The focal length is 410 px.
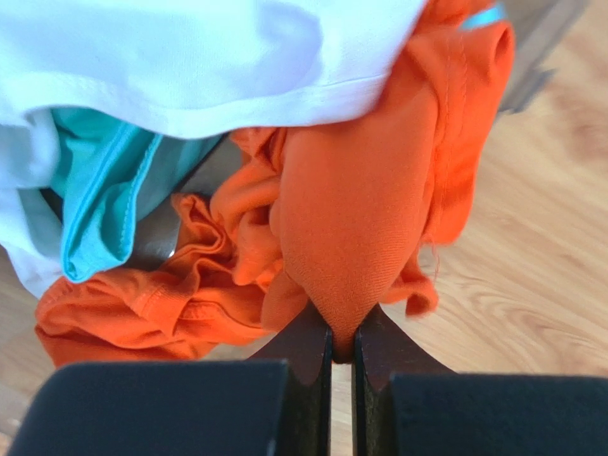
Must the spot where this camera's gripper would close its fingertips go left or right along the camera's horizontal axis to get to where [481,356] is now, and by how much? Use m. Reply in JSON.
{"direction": "right", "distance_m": 0.138}

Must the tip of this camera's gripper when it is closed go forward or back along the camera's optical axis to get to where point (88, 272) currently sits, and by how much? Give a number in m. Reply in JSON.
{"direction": "forward", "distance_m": 0.075}

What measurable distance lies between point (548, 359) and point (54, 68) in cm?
40.9

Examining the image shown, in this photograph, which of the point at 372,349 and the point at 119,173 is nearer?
the point at 372,349

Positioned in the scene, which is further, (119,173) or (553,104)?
(553,104)

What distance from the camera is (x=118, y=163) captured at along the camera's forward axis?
9.09 inches

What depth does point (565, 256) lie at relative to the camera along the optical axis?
13.57 inches

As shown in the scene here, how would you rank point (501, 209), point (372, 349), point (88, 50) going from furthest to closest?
point (501, 209) > point (88, 50) > point (372, 349)

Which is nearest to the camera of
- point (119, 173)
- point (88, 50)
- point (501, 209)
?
point (88, 50)

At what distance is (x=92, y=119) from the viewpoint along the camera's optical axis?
0.781ft

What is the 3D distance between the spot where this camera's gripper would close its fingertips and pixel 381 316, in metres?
0.05

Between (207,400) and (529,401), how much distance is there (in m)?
0.02

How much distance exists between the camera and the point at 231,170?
0.988 ft

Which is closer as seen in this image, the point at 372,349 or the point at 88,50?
the point at 372,349

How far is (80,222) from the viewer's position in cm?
22.5

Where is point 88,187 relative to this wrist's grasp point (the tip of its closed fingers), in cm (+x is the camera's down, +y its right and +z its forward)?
(-4.1, -12.5, 7.4)

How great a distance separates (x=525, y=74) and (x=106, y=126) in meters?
0.32

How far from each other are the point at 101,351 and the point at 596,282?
404mm

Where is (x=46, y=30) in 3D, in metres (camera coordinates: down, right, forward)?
(-0.081, -0.104, 0.179)

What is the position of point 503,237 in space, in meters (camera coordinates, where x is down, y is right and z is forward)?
(0.008, 0.172, 0.336)

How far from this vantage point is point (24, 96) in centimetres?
18.8

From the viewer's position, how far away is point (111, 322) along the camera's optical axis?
0.26 meters

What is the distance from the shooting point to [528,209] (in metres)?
0.34

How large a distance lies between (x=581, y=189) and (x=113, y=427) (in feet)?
1.35

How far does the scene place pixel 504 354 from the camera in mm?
342

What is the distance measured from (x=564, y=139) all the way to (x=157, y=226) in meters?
0.34

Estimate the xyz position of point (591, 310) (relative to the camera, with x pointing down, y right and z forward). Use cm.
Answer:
(7.6, 26.6, 35.1)
